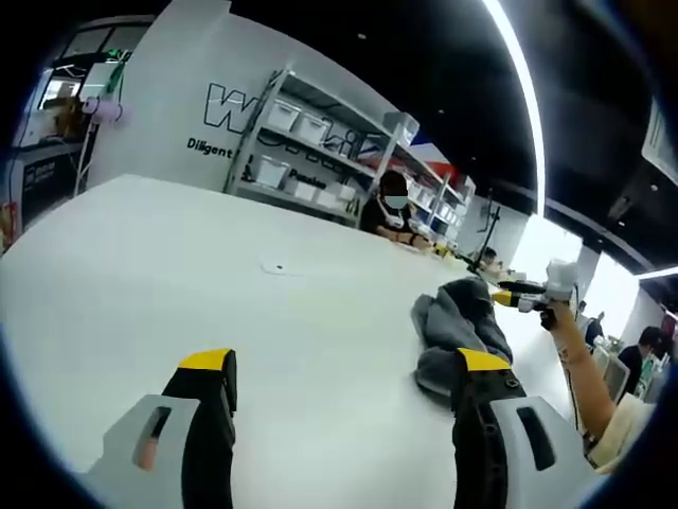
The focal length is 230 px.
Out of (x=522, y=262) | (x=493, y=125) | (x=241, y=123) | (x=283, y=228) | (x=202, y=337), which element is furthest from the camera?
(x=522, y=262)

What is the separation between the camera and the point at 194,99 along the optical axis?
1518mm

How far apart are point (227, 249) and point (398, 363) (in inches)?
12.44

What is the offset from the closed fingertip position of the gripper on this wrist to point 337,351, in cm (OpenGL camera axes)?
(-0.3, -5.4, -10.3)

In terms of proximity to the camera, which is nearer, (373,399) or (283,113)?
(373,399)

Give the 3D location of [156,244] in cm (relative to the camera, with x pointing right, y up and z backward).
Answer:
(-27.8, 1.5, -25.1)

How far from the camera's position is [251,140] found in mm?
1603

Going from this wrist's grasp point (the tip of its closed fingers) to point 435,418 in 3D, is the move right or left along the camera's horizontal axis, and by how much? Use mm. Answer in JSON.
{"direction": "right", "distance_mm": 95}

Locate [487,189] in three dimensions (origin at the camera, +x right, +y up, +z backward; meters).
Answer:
(3.822, 1.713, -4.841)

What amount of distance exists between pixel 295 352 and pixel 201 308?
0.11m

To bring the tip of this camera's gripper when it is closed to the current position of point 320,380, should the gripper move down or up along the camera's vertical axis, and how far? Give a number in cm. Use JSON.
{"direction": "down", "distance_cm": 6.1}

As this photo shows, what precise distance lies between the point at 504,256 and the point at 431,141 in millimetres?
3571

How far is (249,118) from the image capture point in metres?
2.00

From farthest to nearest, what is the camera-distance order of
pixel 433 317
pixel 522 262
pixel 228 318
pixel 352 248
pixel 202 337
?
pixel 522 262, pixel 352 248, pixel 433 317, pixel 228 318, pixel 202 337

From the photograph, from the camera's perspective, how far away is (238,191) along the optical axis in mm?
2254

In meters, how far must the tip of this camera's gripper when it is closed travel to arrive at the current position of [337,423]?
0.08

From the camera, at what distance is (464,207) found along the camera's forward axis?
15.569 ft

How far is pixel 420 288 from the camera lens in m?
0.60

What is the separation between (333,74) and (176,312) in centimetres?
319.2

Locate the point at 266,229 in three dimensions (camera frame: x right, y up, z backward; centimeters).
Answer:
(-19.7, 6.5, -55.9)

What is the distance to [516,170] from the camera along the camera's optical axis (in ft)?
10.52

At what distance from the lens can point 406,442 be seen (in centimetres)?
13.1

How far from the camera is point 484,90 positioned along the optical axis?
1754 millimetres

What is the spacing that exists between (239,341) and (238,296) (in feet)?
0.26

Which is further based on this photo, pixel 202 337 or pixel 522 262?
pixel 522 262

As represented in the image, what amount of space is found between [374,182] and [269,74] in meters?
1.83

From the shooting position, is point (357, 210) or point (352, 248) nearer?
point (352, 248)
